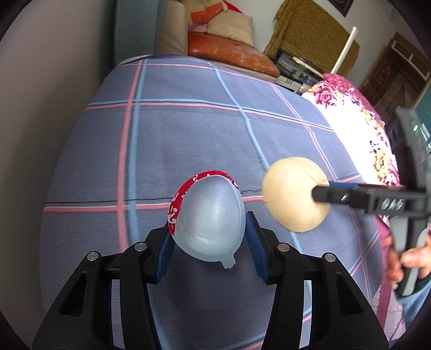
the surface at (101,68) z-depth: 17.2 in.
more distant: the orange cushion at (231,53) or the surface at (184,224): The orange cushion at (231,53).
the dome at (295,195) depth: 6.6 in.
